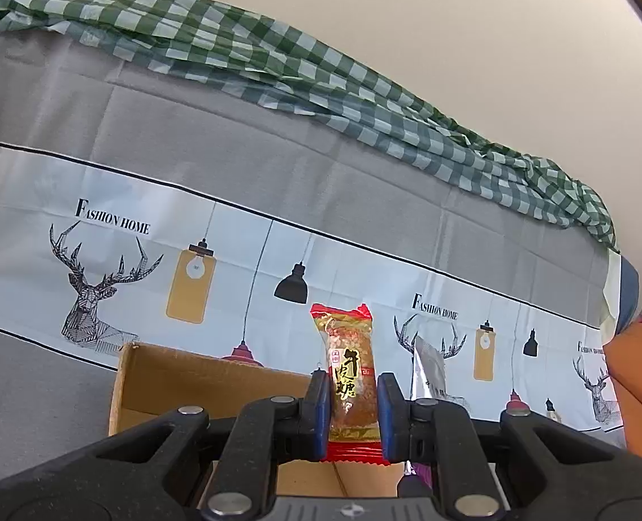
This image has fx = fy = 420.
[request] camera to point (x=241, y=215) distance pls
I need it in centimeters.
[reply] about 66.2 cm
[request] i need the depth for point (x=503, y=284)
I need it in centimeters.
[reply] about 88.2 cm
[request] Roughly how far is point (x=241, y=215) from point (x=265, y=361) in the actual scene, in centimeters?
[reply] about 23.5 cm
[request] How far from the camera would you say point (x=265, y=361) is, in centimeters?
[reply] about 65.5 cm
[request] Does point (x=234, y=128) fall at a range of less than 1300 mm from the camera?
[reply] yes
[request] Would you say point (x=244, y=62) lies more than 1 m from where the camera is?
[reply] no
